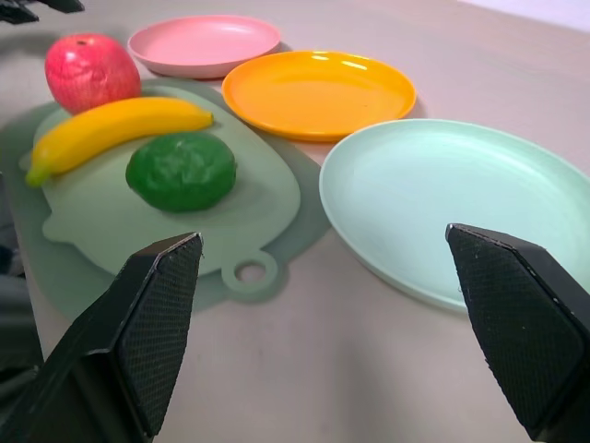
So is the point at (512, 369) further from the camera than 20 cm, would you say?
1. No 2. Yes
1.
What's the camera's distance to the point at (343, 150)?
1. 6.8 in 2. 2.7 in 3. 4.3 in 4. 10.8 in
4.
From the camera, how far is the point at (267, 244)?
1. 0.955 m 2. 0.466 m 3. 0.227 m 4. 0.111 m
3.
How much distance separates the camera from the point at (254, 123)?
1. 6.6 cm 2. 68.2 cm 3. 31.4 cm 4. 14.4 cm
3.
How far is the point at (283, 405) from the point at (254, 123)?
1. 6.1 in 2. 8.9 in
2.
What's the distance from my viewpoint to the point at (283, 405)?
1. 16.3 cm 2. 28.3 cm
1.
